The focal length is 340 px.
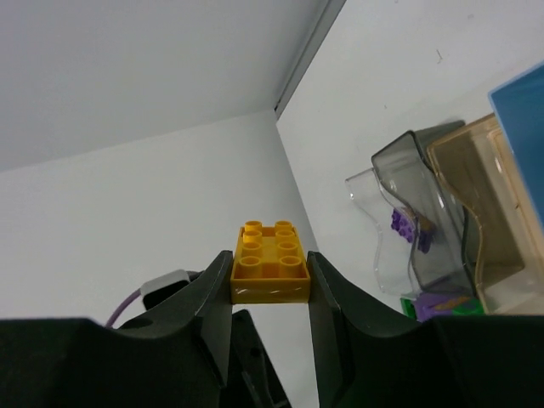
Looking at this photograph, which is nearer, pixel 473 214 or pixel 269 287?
pixel 269 287

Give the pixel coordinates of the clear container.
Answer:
(393,259)

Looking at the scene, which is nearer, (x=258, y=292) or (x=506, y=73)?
(x=258, y=292)

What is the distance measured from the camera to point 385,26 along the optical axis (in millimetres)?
388

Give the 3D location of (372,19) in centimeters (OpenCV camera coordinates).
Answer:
(11.5, -22.9, 40.3)

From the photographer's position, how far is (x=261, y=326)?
0.891m

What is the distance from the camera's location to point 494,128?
0.292 meters

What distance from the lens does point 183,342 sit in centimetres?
6.0

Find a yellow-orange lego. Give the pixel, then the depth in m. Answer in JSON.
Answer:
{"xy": [270, 274], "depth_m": 0.136}

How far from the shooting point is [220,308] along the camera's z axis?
0.326 ft

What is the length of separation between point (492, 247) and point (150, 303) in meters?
0.303

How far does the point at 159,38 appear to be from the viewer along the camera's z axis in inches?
19.49

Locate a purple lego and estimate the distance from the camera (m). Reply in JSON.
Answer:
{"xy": [401, 223], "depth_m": 0.434}

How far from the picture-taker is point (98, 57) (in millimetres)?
494

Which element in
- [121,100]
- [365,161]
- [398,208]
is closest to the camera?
[398,208]

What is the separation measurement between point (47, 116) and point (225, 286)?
2.229 ft

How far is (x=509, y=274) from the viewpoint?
298 millimetres

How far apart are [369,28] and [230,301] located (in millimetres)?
413

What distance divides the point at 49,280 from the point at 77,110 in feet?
1.420

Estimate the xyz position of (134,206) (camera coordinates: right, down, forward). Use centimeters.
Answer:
(-36.9, -0.5, 85.6)
